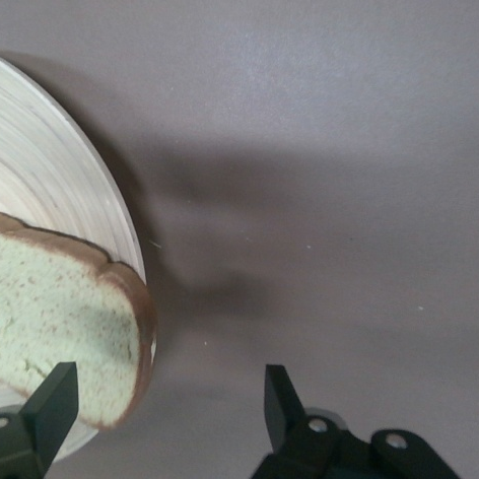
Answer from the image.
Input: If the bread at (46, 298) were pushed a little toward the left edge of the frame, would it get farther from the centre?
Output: yes
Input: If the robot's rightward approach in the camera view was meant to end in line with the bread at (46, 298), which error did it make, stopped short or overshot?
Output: overshot
